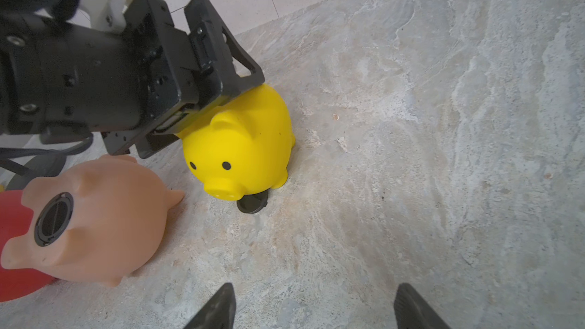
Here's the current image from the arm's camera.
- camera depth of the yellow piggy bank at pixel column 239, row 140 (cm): 18.4
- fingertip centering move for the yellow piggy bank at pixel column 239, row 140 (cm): left 6.1 and up 2.0
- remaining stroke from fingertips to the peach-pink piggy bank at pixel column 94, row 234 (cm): 8.5
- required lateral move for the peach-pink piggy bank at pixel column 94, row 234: left
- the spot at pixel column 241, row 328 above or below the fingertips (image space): below
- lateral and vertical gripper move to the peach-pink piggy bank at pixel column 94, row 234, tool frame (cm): left 18.8 and down 5.0
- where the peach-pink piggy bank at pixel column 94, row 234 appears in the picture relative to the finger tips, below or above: above
